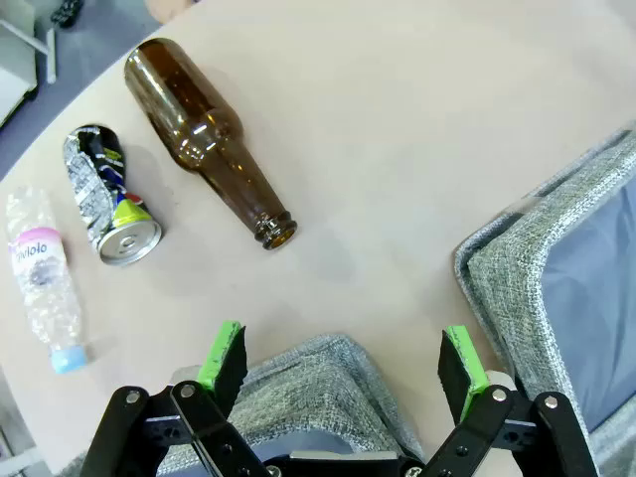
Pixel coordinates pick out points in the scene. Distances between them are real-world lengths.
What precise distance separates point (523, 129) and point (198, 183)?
252 millimetres

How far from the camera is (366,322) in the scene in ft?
0.780

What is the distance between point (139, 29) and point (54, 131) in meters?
1.544

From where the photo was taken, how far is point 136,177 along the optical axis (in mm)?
275

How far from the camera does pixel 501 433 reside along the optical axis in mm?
86

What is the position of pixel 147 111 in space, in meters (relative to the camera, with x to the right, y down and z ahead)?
(-0.125, -0.097, 0.232)

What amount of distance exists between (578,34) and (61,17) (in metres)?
2.527

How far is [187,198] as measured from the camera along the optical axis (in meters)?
0.265

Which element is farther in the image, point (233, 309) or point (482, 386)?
point (233, 309)

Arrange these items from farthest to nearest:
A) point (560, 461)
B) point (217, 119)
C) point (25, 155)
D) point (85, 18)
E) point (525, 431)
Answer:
point (85, 18), point (25, 155), point (217, 119), point (525, 431), point (560, 461)

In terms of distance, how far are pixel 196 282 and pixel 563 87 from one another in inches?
13.17

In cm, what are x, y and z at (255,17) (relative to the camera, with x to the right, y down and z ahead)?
(-5.5, -20.0, 27.3)

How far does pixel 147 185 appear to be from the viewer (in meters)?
0.273

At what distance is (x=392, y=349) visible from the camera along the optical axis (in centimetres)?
23.3

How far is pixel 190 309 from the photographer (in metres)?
0.257

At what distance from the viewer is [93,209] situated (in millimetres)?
230

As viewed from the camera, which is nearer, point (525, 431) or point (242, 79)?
point (525, 431)
